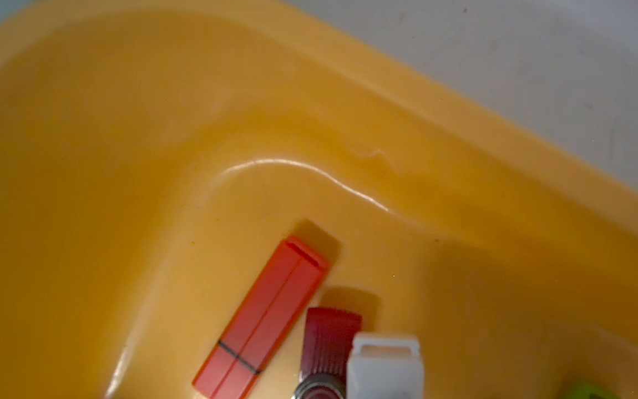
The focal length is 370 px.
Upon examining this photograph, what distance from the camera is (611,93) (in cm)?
10.9

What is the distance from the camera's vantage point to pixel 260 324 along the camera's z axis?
0.389 ft

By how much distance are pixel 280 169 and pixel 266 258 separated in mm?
27

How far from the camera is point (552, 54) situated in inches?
4.48

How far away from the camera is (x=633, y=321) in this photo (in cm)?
10.0

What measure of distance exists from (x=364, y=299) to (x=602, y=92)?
0.097 meters

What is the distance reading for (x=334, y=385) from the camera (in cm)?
10.9

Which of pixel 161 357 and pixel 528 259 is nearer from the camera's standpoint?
pixel 528 259

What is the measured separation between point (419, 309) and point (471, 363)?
0.077 feet

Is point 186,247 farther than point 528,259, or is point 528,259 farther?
point 186,247

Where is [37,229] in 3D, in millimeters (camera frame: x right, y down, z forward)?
(-69, 8, 103)

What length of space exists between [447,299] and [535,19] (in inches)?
3.43

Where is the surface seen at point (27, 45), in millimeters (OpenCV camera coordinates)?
(-54, -26, 82)

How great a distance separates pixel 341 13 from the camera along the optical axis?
4.98 inches

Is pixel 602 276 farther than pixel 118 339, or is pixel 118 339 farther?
pixel 118 339

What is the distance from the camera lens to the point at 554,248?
4.09 inches

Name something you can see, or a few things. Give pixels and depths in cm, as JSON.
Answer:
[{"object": "red usb drive", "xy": [330, 349], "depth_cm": 11.2}, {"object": "orange-red rectangular drive", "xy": [263, 324], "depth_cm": 11.8}]

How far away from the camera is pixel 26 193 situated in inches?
3.85
